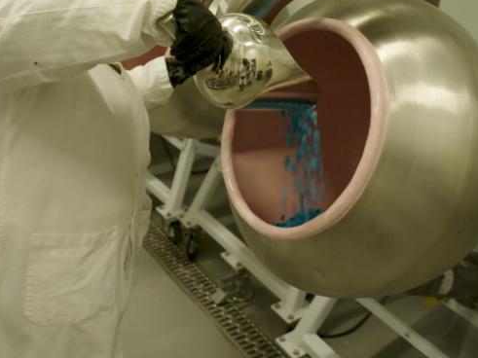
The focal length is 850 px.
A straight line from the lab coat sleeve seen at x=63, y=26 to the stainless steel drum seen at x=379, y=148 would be 0.79 meters long.
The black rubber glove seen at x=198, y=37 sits 1.88 meters from the camera.
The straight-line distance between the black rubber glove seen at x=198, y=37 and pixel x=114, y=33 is 0.19 meters.
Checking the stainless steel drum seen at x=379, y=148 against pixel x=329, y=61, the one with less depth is the stainless steel drum seen at x=379, y=148.
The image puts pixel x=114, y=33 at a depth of 1.90 meters.
